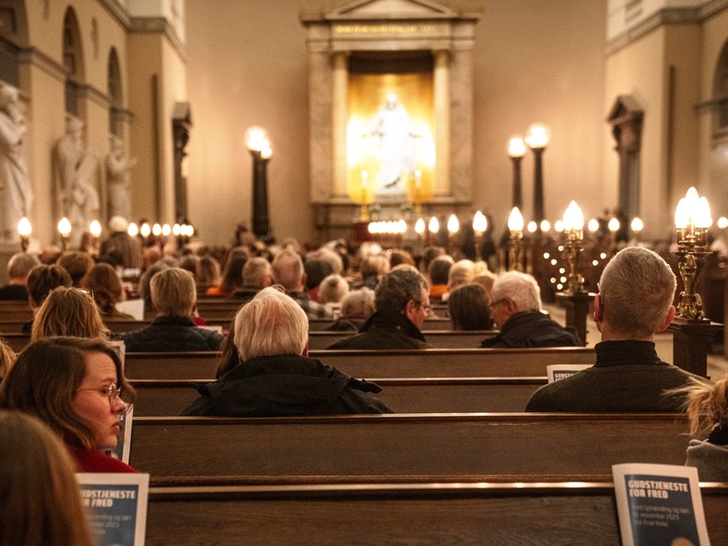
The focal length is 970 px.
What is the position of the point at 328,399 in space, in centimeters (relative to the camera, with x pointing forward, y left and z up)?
(337, 12, -44)

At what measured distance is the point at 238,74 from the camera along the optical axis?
25.1 metres

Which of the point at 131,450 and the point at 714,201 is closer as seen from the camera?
the point at 131,450

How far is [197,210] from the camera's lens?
25190 millimetres

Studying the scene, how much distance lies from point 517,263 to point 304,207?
54.8 feet

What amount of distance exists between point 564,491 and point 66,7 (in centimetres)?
1593

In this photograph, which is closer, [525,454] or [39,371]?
[39,371]

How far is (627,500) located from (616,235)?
17372mm

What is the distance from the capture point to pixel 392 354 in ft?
16.2

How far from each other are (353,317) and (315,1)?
2035 centimetres

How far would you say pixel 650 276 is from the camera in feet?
11.2

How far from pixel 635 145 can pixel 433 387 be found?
63.2ft

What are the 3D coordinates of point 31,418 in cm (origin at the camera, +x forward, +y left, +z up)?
(124, 43, -19)

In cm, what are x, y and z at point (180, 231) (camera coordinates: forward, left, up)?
(1872, 357, 81)

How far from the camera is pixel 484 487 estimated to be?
7.89 ft

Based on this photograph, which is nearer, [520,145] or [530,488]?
[530,488]

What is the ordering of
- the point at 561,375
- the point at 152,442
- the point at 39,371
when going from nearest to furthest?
the point at 39,371 → the point at 152,442 → the point at 561,375

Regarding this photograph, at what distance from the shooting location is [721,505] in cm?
244

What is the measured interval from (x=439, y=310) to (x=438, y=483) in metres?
5.87

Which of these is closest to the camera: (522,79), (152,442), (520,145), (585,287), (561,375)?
(152,442)

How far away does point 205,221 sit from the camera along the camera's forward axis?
2522cm

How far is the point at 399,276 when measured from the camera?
5291 mm

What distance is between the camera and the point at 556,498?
2.44 m
